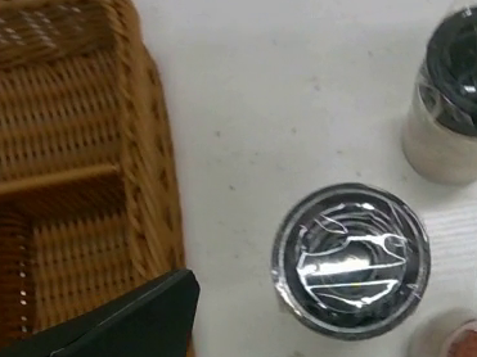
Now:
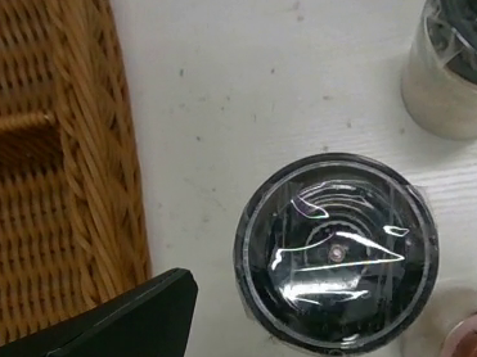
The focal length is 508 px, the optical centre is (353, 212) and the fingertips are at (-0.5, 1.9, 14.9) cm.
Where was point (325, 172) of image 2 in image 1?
[342, 199]
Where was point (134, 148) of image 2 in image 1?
[177, 197]
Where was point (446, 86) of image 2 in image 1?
[438, 138]
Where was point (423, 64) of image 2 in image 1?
[419, 121]
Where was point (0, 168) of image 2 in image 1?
[66, 215]
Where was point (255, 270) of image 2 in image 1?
[288, 273]
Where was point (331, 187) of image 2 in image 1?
[346, 209]
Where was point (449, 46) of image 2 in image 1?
[436, 104]
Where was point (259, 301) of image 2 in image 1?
[290, 297]
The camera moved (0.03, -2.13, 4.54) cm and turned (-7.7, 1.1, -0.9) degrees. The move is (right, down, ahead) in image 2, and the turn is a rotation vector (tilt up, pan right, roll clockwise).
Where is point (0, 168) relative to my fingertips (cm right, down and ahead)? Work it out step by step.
In image 1: (66, 215)
Lens distortion: small
Without the rotation = (66, 215) rotated by (7.7, -1.1, 0.9) degrees = (51, 141)
Disparity in x = 51 − 0 = 51 px
Pixels from centre = 51 − 353 = -302 px
Depth = (focal length × move right − pixels from centre × move ahead) ÷ disparity = (508 × 0.03 − (-302) × 4.54) ÷ 51 = (15.24 − (-1371.08)) ÷ 51 = 1386.32 ÷ 51 = 27.2 cm
Right of the camera ≈ -19.1 cm
Down from the camera ≈ -2.4 cm
From the fingertips = (right, down, depth) − fingertips = (-19.1, -2.4, 27.2) − (-0.5, 1.9, 14.9) = (-18.6, -4.3, 12.3) cm
Between the fingers? no
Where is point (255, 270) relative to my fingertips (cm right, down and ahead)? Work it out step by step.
In image 1: (288, 273)
Lens distortion: small
Without the rotation = (288, 273) rotated by (7.7, -1.1, 0.9) degrees = (278, 203)
Disparity in y = 203 − 270 = -67 px
Pixels from centre = 203 − 212 = -9 px
Depth = (focal length × move down − pixels from centre × move ahead) ÷ disparity = (508 × (-2.13) − (-9) × 4.54) ÷ (-67) = (-1082.04 − (-40.86)) ÷ (-67) = -1041.18 ÷ (-67) = 15.5 cm
Right of the camera = (x − centre x) × depth ÷ focal length = (255 − 353) × 15.5 ÷ 508 = -3.0 cm
Down from the camera = (y − centre y) × depth ÷ focal length = (270 − 212) × 15.5 ÷ 508 = 1.8 cm
From the fingertips = (right, down, depth) − fingertips = (-3.0, 1.8, 15.5) − (-0.5, 1.9, 14.9) = (-2.5, -0.1, 0.6) cm
Between the fingers? maybe
